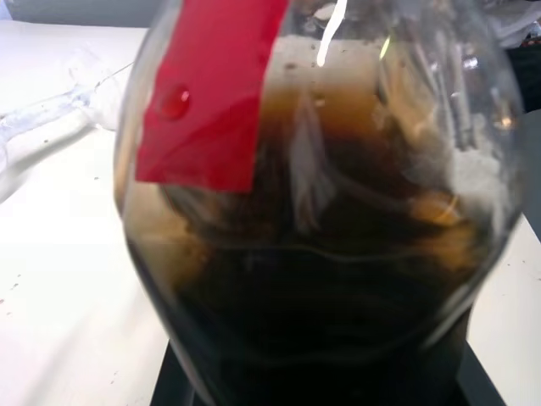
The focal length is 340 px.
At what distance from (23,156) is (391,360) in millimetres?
291

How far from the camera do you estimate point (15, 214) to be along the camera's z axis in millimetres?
202

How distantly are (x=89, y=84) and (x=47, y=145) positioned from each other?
106mm

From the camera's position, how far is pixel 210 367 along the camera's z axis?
6.5 centimetres

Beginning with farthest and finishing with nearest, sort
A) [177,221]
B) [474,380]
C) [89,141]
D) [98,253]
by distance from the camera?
1. [89,141]
2. [98,253]
3. [177,221]
4. [474,380]

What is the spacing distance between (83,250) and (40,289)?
0.028m

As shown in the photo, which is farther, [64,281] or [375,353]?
[64,281]

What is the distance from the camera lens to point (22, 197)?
8.44 inches

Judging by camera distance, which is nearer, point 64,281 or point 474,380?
point 474,380

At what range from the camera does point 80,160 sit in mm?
249

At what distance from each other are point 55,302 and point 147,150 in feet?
0.279

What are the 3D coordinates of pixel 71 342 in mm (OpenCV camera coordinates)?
(-84, 60, 140)

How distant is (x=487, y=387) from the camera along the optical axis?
0.061 m

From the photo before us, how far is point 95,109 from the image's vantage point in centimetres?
30.5

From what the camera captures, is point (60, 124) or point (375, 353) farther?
point (60, 124)

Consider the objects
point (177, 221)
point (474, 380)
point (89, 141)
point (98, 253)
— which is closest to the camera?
point (474, 380)

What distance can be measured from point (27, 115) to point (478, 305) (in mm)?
302

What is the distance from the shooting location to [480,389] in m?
0.060

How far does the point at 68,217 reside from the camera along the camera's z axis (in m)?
0.201

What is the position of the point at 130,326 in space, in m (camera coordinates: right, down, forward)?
(-0.062, 0.055, 0.147)

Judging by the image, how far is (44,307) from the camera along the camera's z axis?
0.153 m

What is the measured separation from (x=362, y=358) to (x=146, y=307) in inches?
4.66

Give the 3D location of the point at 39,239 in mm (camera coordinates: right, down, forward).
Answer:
(-131, 21, 187)
